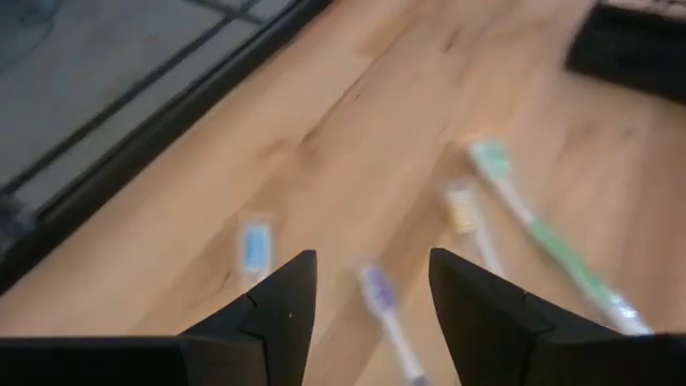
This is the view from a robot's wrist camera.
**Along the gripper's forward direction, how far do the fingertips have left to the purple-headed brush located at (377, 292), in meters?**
Something like 0.077 meters.

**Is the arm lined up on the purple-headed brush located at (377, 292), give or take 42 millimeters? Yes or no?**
no

